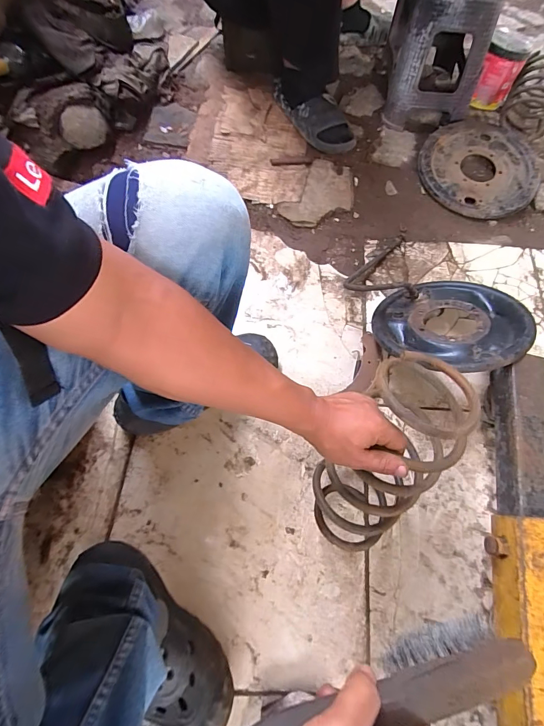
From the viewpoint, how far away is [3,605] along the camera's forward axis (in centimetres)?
32.1

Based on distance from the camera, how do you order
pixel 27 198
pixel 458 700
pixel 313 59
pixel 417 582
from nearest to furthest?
pixel 27 198
pixel 458 700
pixel 417 582
pixel 313 59

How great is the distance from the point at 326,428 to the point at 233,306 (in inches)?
7.74

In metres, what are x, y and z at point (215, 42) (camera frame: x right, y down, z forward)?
(-0.168, -0.998, 1.054)

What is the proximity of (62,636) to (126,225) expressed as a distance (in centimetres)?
43.0

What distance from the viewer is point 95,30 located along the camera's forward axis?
0.889 m

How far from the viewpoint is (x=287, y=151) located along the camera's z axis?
899 millimetres

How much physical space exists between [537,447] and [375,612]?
0.342 metres

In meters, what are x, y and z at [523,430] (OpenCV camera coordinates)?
(0.361, 0.090, 0.502)

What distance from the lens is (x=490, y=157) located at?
841 millimetres

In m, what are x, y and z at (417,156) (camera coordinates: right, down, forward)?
(0.388, -0.553, 0.872)

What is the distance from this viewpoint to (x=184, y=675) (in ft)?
1.796

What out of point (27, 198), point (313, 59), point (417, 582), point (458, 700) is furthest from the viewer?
point (313, 59)

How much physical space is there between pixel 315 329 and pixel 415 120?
69.8 centimetres

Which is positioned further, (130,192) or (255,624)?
(255,624)

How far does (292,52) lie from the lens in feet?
2.464

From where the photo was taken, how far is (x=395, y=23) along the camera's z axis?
2.926 ft

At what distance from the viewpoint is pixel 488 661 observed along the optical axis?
293 mm

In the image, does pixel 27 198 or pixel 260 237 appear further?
pixel 260 237

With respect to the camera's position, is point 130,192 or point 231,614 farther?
point 231,614

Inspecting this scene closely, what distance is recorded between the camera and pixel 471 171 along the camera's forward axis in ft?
2.809

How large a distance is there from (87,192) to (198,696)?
596mm

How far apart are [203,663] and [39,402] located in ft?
1.400
